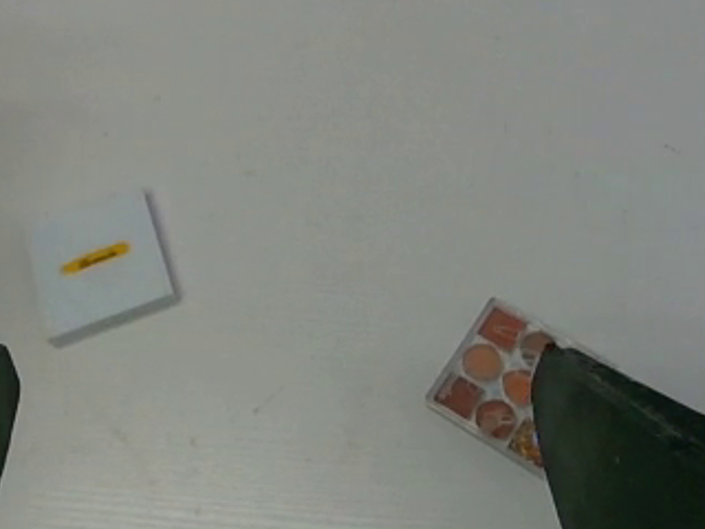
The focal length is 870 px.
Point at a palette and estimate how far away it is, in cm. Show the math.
Pixel: (479, 393)
Edge pixels: (481, 440), (549, 332)
Size in pixels = √((549 − 481)² + (440 − 332)²) = 128 px
True size ≈ 6.4 cm
Distance from the camera = focal length × true size ÷ size in pixels = 870 × 6.4 ÷ 128 = 43.5 cm
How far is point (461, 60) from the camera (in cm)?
51.9
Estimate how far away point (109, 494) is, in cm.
43.7
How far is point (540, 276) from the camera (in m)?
0.450
